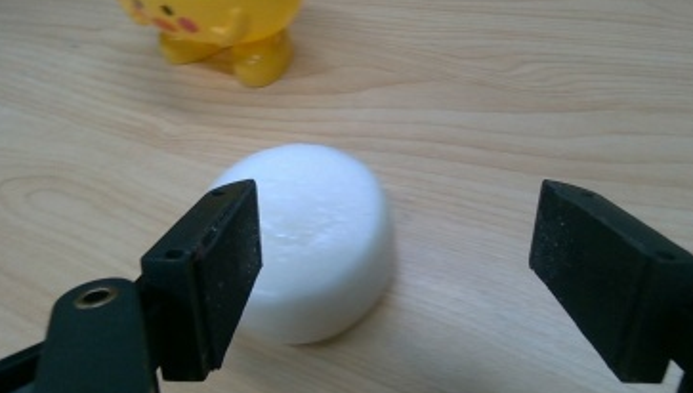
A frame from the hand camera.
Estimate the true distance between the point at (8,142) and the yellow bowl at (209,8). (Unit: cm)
14.1
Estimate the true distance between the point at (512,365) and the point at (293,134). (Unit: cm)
13.7
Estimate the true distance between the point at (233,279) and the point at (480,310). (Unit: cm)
9.2
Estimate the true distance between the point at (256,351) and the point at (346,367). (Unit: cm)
3.1
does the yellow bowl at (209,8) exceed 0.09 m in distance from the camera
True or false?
True
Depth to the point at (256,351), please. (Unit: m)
0.143
